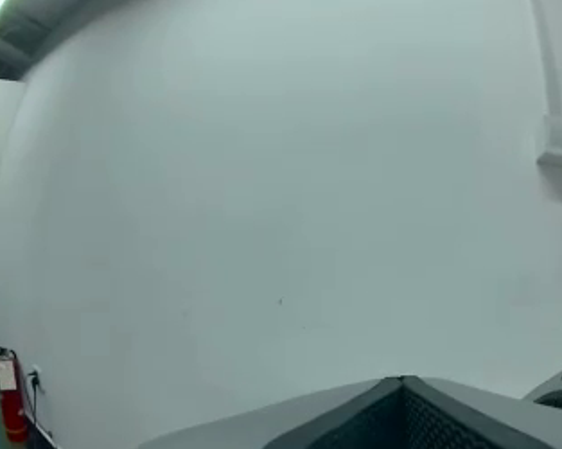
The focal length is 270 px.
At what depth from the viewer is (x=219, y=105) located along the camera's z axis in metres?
0.712

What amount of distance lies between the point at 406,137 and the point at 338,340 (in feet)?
1.360

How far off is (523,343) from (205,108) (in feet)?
2.960

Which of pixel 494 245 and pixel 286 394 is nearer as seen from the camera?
pixel 494 245

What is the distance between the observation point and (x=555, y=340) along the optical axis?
281mm

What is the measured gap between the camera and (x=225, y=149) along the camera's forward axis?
67.2 cm

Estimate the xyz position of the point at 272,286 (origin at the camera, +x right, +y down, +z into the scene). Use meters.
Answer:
(-0.021, 0.123, 0.557)

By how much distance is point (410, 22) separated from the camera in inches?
20.35

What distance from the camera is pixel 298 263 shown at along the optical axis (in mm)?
537

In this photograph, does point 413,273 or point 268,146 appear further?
point 268,146

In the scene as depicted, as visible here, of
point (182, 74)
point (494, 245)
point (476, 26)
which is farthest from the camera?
point (182, 74)

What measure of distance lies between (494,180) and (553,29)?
46.7 cm

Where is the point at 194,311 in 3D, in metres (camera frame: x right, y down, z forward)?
(-0.204, 0.193, 0.642)

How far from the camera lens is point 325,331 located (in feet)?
1.607

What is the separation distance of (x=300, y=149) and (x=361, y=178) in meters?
0.150

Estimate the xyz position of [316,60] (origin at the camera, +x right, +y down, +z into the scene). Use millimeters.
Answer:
(59, -390, 606)

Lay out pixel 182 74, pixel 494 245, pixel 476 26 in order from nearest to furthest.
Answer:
pixel 494 245 < pixel 476 26 < pixel 182 74

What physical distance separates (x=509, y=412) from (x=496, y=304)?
43.0 centimetres

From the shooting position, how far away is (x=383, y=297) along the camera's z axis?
0.450 m

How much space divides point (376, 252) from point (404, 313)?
0.124m

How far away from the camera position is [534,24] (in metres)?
0.373

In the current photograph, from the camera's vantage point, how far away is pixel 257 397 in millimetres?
535
